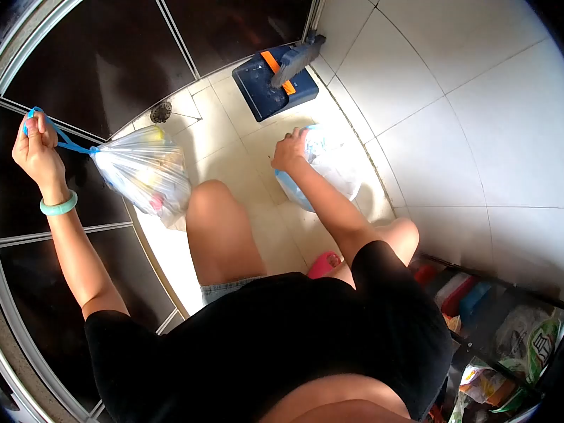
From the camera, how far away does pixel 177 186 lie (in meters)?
0.523

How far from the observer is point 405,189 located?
743 millimetres

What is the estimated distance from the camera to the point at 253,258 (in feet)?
1.762

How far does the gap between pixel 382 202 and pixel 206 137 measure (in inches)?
30.78

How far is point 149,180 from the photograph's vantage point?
1.334 feet

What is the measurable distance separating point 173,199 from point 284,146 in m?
0.324

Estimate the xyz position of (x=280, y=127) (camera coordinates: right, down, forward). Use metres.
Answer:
(-0.002, -0.332, 0.812)

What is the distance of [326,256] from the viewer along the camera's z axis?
808 mm

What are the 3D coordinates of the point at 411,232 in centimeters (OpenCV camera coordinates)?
(34.2, 5.4, 49.5)

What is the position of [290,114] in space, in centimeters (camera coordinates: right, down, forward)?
(4.0, -39.0, 81.3)

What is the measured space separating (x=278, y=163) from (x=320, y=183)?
0.132 m

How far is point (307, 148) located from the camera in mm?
669

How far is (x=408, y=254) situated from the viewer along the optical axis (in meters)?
0.505

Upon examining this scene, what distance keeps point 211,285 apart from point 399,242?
0.482 meters

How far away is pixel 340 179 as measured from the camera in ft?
2.011

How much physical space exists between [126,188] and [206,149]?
471mm

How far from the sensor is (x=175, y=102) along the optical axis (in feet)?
2.542

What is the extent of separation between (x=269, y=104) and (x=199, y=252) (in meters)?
0.638
